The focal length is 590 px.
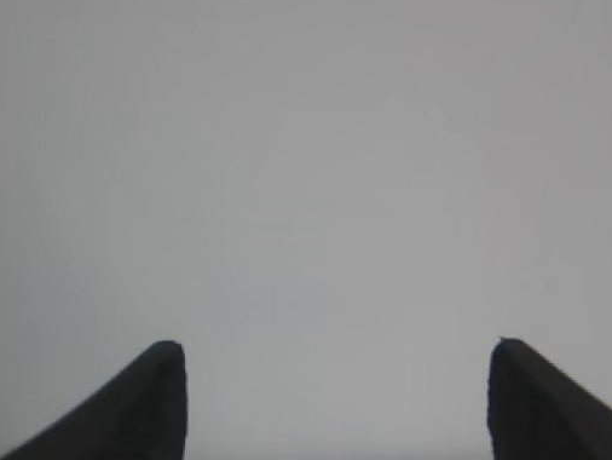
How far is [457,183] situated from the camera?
0.547m

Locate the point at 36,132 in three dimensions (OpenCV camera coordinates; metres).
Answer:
(-0.233, -0.084, 0.528)

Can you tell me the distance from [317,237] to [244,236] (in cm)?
6.9

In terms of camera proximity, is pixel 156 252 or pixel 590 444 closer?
pixel 590 444

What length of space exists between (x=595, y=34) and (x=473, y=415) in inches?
15.62

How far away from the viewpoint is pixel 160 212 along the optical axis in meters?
0.555

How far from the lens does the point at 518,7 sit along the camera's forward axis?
495mm

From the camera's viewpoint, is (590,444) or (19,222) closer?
(590,444)

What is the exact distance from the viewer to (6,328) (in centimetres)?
59.6

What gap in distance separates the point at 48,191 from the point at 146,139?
0.337ft

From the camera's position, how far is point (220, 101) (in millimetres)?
519

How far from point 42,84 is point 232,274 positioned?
0.764ft

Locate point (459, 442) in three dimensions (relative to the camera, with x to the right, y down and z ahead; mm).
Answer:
(168, 232, 651)

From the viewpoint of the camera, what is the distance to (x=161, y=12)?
492 mm

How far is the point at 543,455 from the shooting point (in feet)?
0.290

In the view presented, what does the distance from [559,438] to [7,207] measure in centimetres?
56.1

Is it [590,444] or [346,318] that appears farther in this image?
[346,318]

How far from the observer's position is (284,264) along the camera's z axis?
1.883 feet

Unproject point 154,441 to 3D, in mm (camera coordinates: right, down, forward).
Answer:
(-23, 33, 94)

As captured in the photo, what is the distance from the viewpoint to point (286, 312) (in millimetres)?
592

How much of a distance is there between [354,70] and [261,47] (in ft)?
0.267
